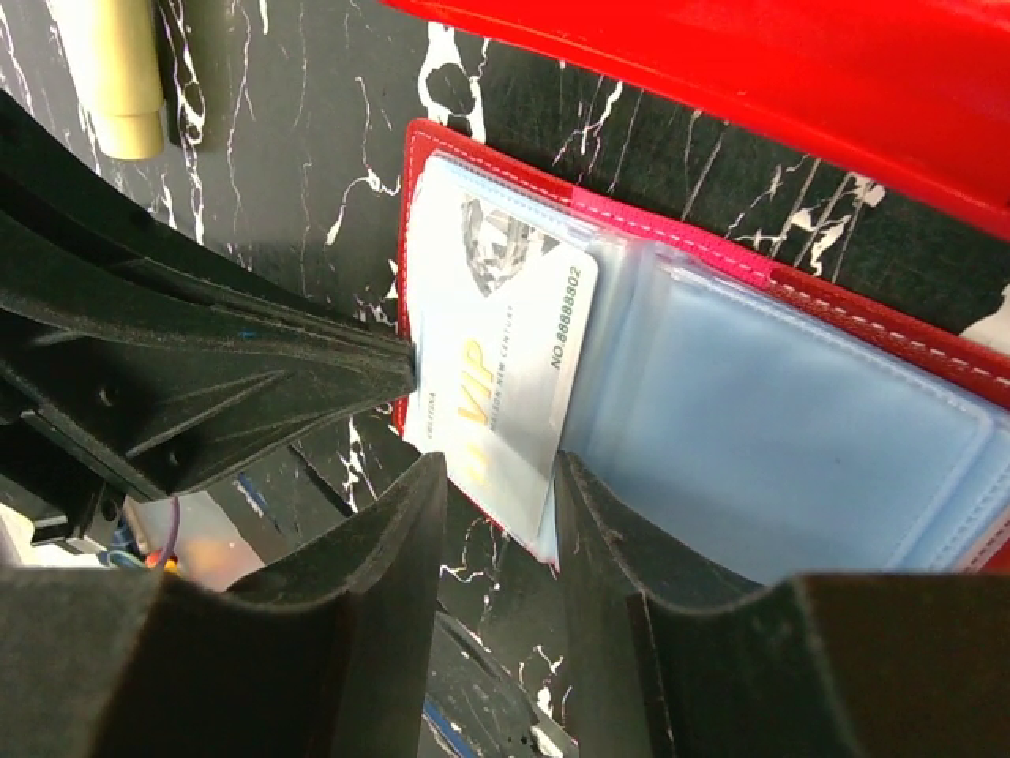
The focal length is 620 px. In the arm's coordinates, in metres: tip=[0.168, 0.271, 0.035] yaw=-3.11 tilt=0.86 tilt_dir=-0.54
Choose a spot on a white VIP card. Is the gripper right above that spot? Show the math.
White VIP card: at (499, 292)
Where the gripper would land: (534, 448)
Offset right in the picture: about -0.012 m
Offset up in the picture: about 0.038 m
Picture right, in the arm's axes = (cos(yaw), sin(yaw)) = (cos(-3.11), sin(-3.11)) = (-1.000, -0.032)
Picture up, in the arm's axes = (-sin(yaw), cos(yaw)) = (0.032, -1.000)
Move = offset right * picture right + offset up * picture up = -0.012 * (-1.000, -0.032) + 0.038 * (0.032, -1.000) = (0.013, -0.038) m
Target = tip + move = (0.168, 0.271) + (0.013, -0.038) = (0.181, 0.233) m
Distance to move = sqrt(0.013^2 + (-0.038)^2) = 0.040 m
Lined up (within 0.02 m)? 0.040 >= 0.02, so no
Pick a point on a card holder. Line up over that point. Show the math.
Card holder: at (769, 433)
Where the gripper would land: (534, 448)
Offset right in the picture: about 0.055 m
Offset up in the picture: about 0.025 m
Picture right, in the arm's axes = (cos(yaw), sin(yaw)) = (cos(-3.11), sin(-3.11)) = (-1.000, -0.032)
Picture up, in the arm's axes = (-sin(yaw), cos(yaw)) = (0.032, -1.000)
Move = offset right * picture right + offset up * picture up = 0.055 * (-1.000, -0.032) + 0.025 * (0.032, -1.000) = (-0.054, -0.027) m
Target = tip + move = (0.168, 0.271) + (-0.054, -0.027) = (0.114, 0.244) m
Distance to move = sqrt((-0.054)^2 + (-0.027)^2) = 0.060 m
Lined up to begin with (within 0.02 m)? 0.060 >= 0.02, so no
